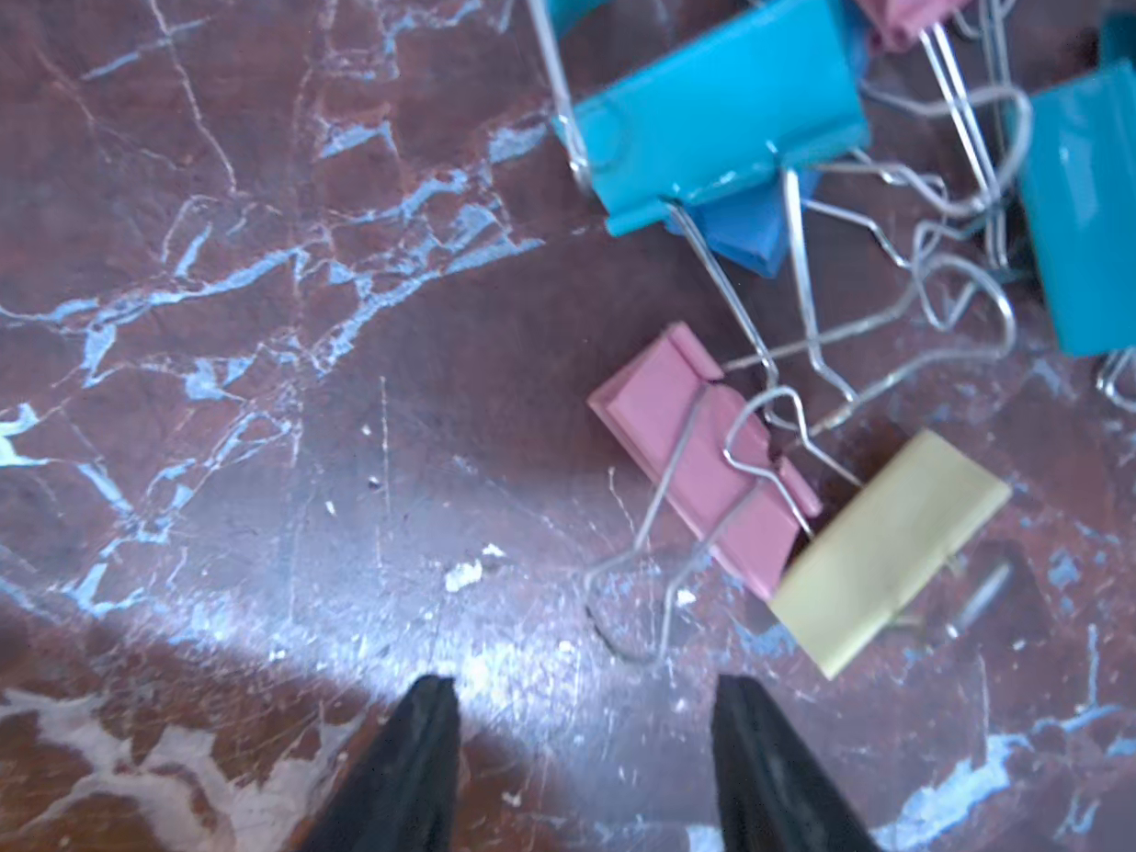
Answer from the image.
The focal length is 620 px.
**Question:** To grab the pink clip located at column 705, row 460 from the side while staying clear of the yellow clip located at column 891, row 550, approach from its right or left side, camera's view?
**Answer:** Left.

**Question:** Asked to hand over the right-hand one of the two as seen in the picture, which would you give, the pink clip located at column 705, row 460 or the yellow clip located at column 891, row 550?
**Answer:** The yellow clip.

